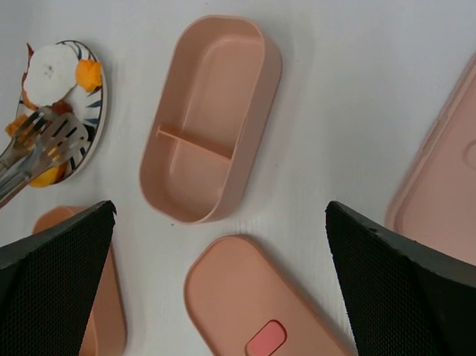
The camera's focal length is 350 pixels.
The red-marked lid sits 19 cm from the gripper's fingertips.
The scene depth at the divided tray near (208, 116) is 36 cm.
To line up with the divided tray, the gripper must shift left.
